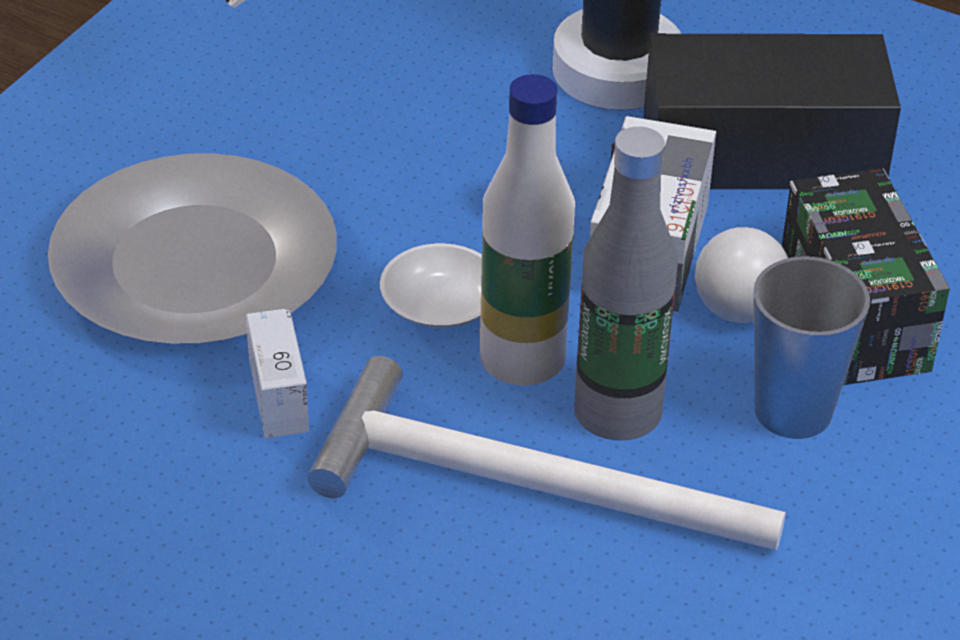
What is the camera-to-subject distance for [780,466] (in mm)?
1492

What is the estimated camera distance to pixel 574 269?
1.631 m

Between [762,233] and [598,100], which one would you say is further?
[598,100]

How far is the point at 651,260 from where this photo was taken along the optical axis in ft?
4.619

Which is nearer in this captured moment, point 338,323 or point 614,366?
point 614,366

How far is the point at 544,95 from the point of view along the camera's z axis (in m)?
1.403

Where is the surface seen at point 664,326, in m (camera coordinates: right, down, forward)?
(0.118, 0.004, 1.450)

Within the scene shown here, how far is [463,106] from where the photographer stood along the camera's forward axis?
176.8 centimetres

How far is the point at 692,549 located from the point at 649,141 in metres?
0.265

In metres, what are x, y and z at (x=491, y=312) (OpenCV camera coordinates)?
(0.008, -0.005, 1.512)

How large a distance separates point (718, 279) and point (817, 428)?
0.126m

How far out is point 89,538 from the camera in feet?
4.715

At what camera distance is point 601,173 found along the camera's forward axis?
67.35 inches

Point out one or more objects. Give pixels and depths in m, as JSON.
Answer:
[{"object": "hammer", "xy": [519, 466], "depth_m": 1.458}]

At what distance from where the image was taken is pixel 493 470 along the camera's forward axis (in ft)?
4.801

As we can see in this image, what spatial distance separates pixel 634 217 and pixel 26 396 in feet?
1.444

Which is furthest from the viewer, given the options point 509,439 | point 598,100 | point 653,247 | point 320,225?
point 598,100

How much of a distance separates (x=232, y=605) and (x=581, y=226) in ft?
1.405
